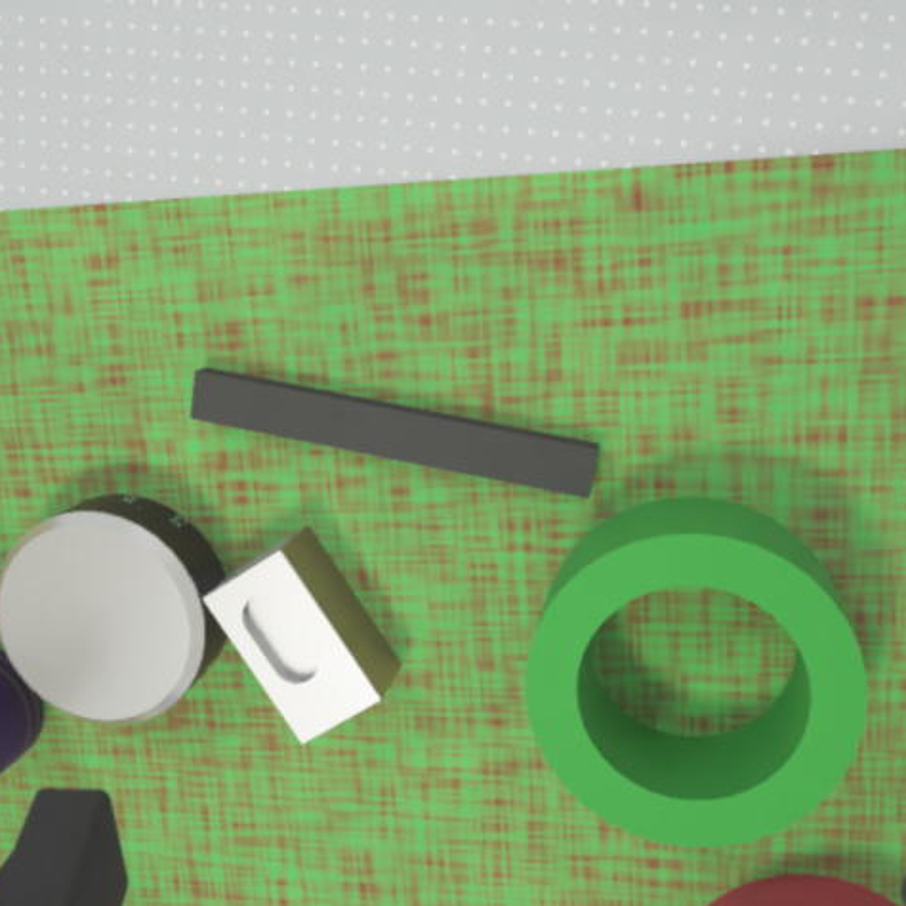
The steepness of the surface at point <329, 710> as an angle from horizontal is 0 degrees.
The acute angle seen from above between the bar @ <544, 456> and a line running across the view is 9 degrees.
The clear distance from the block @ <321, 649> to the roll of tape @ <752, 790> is 5.6 centimetres.
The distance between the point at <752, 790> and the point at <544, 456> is 13.3 centimetres.
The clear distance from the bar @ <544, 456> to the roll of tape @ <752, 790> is 1.2 centimetres.
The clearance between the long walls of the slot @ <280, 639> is 1.8 centimetres.
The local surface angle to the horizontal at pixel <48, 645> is 0 degrees.
